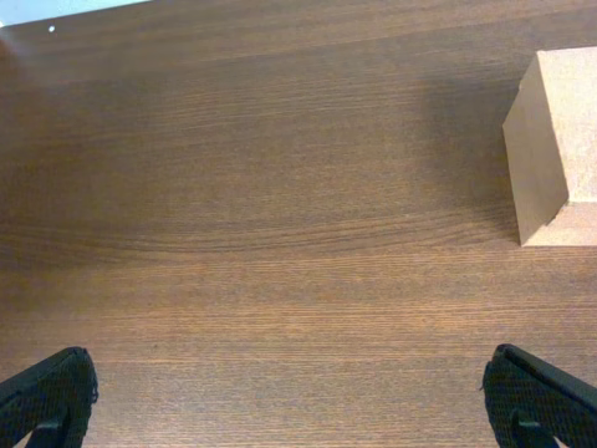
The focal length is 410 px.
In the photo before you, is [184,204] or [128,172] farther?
[128,172]

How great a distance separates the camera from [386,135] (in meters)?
0.432

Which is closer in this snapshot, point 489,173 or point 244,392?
point 244,392

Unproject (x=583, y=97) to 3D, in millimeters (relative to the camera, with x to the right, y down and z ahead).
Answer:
(211, -93, 297)

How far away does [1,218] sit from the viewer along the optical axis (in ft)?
1.583

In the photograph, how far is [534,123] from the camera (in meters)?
0.325

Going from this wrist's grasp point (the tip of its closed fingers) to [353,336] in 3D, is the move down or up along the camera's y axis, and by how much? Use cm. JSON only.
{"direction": "down", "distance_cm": 6.5}

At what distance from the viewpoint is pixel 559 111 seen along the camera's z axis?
29.6 cm

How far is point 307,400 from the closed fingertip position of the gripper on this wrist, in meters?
0.272

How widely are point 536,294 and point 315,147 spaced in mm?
254

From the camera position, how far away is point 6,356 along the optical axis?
40.7 cm

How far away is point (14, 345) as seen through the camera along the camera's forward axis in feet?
1.347

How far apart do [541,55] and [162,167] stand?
0.389m

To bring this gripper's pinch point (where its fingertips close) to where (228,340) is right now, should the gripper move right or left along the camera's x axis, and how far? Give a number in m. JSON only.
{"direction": "left", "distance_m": 0.064}

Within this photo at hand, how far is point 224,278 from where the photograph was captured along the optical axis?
1.309ft

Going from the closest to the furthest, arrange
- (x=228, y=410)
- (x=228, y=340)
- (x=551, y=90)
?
(x=551, y=90)
(x=228, y=410)
(x=228, y=340)

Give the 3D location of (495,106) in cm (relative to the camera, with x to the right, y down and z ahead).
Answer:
(20.7, -12.3, 42.3)

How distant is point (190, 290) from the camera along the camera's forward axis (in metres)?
0.400

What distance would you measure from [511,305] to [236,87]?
384mm

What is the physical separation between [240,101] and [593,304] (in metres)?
0.411

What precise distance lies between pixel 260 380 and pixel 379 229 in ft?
0.580

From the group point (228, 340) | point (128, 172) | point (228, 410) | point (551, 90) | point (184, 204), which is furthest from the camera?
point (128, 172)

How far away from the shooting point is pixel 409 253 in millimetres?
376

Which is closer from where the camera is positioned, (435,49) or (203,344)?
(203,344)

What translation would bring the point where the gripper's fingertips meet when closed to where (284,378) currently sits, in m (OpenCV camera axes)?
(-0.011, 0.101, 0.256)

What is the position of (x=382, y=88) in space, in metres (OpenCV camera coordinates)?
(0.095, -0.153, 0.458)

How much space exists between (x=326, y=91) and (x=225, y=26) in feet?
0.630
